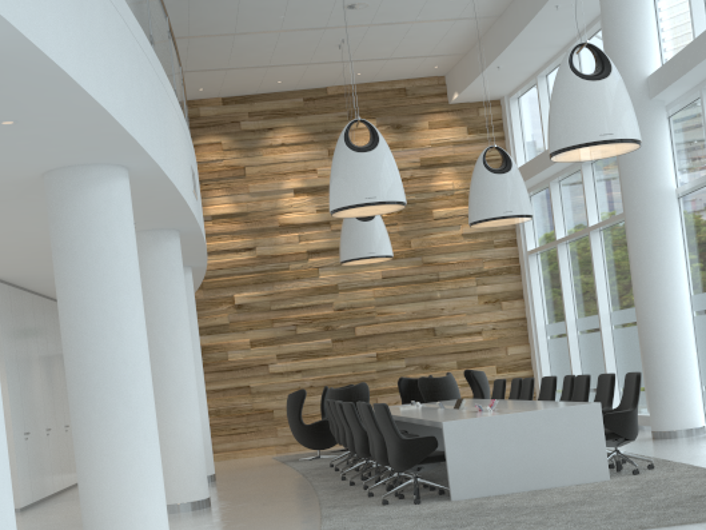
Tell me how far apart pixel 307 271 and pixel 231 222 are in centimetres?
168

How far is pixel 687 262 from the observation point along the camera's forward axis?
51.8 feet

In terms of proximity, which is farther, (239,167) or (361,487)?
(239,167)

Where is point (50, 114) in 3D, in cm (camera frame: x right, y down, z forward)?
(-190, -94, 755)

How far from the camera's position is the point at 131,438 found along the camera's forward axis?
9027 mm

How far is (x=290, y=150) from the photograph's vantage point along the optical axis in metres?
22.3

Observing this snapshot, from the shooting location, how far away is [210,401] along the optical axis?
71.3 ft

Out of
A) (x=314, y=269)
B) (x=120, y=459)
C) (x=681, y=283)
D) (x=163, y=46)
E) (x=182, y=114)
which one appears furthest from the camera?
(x=314, y=269)

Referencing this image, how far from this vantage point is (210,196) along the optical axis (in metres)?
22.1

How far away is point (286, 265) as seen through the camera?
22106 millimetres

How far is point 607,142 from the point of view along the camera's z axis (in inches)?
429

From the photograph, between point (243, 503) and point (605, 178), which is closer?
point (243, 503)

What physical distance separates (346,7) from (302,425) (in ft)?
21.0

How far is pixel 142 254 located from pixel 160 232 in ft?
1.02

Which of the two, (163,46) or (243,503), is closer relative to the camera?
(163,46)

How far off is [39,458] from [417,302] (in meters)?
8.10

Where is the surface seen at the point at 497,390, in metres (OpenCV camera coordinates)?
(2.09, 1.82, 17.06)

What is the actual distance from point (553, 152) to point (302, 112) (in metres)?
11.7

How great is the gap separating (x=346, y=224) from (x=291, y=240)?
3143 mm

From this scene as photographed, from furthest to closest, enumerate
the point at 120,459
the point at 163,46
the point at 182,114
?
1. the point at 182,114
2. the point at 163,46
3. the point at 120,459

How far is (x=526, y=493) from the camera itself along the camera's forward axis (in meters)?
10.6

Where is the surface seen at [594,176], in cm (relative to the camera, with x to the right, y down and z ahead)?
(388, -140, 1908)

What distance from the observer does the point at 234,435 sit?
855 inches
